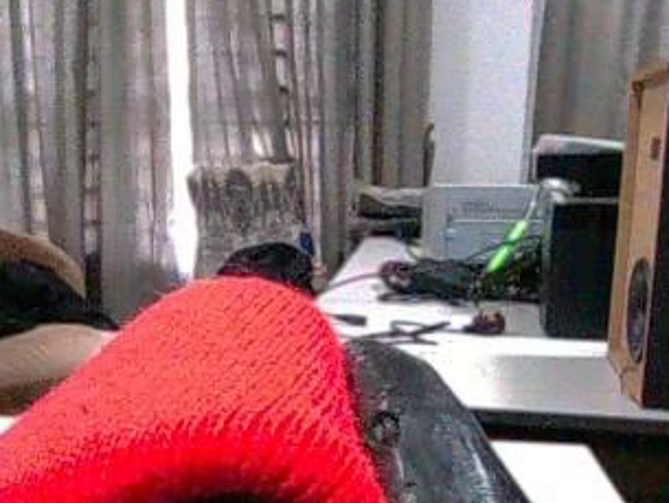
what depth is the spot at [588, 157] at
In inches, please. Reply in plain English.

The camera is separated from the spot at [588, 157] by 46.9 inches.

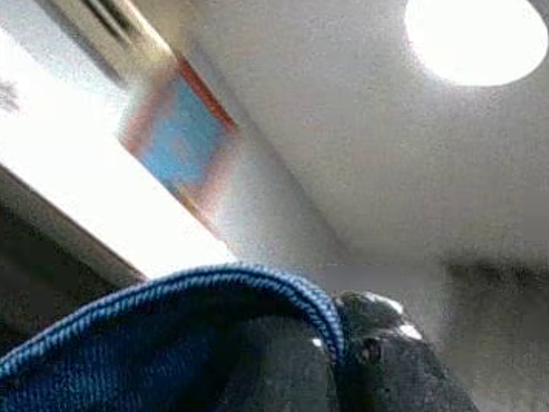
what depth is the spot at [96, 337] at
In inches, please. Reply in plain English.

The camera is separated from the spot at [96, 337] by 3.5 inches.

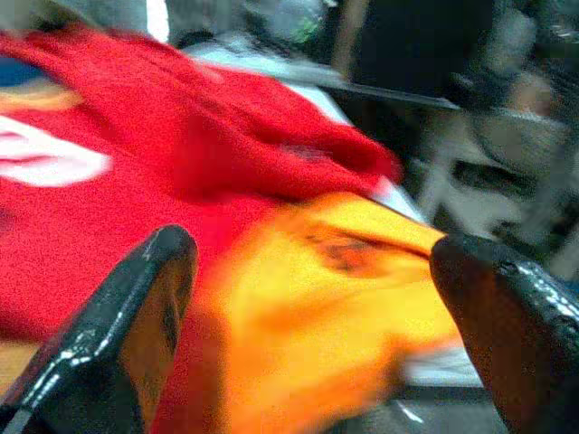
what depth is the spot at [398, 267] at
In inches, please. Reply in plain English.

The camera is separated from the spot at [398, 267] by 7.4 inches.

